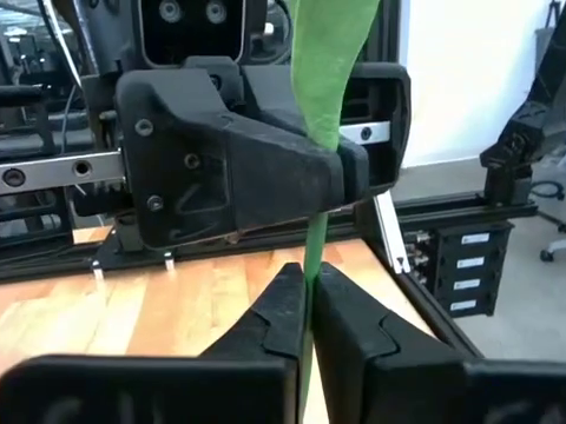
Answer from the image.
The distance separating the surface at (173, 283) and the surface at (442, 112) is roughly 335.9 centimetres.
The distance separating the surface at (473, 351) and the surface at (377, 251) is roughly 21.3 centimetres.
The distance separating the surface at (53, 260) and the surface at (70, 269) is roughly 4.0 centimetres.
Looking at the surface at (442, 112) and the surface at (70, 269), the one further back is the surface at (442, 112).
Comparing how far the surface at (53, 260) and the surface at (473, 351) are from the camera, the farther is the surface at (53, 260).
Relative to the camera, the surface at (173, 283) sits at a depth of 53.5 centimetres.
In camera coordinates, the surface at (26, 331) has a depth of 45.2 centimetres.
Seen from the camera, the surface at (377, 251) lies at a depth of 58.1 centimetres.
